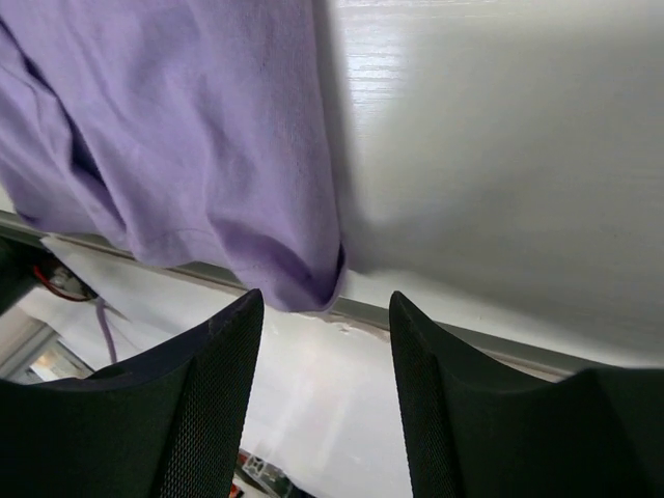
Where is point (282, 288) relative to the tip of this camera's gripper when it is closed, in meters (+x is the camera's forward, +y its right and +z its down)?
(0.019, -0.018, -0.001)

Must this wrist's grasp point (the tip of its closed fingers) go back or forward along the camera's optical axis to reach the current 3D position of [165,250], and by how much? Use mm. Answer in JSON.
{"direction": "forward", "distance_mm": 57}

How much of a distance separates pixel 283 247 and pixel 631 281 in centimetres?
11.8

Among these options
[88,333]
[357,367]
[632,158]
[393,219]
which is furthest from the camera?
[88,333]

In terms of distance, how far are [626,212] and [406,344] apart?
0.065 m

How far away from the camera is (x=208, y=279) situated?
9.59 inches

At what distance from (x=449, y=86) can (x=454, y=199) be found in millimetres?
36

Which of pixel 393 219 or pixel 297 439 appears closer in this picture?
pixel 393 219

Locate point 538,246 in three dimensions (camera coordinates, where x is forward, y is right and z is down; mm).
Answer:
(123, 60, 0)

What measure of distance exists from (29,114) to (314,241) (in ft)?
0.528

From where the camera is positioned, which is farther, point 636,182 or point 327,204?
point 327,204

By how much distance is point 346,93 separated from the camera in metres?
0.114

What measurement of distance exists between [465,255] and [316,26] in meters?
0.086

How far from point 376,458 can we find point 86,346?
532 mm

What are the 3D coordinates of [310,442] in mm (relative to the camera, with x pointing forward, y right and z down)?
(421, -32, 204)

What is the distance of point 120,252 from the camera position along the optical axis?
27.9cm

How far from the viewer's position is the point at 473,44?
9.0cm

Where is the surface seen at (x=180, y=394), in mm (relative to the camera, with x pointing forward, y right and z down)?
(73, -29, 27)

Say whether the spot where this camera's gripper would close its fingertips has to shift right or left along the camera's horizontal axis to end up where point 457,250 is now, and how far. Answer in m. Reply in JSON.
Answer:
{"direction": "right", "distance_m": 0.046}

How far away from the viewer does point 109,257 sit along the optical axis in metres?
0.292

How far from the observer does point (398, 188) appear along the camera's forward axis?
0.131 metres

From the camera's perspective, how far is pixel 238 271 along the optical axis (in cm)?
17.5

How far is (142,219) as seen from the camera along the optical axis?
0.640ft

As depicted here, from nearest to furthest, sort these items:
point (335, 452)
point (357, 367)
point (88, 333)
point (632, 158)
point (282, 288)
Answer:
1. point (632, 158)
2. point (282, 288)
3. point (357, 367)
4. point (335, 452)
5. point (88, 333)

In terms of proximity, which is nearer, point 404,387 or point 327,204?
point 404,387

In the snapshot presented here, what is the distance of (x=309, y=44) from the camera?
0.106m

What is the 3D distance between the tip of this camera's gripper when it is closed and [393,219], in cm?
3.8
